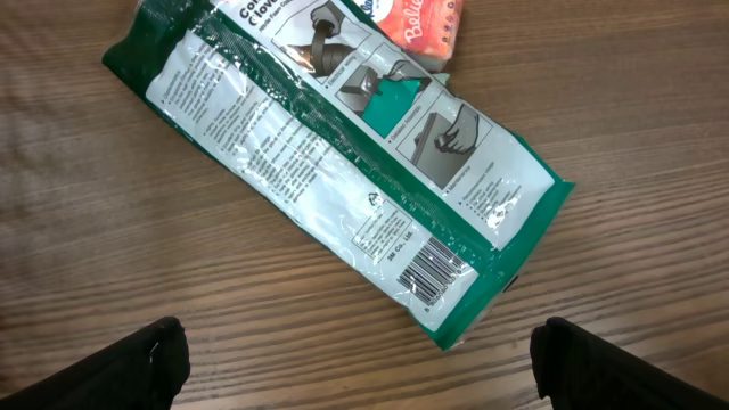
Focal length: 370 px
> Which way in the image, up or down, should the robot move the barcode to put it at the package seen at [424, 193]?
Up.
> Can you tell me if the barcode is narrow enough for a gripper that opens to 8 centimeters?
Yes.
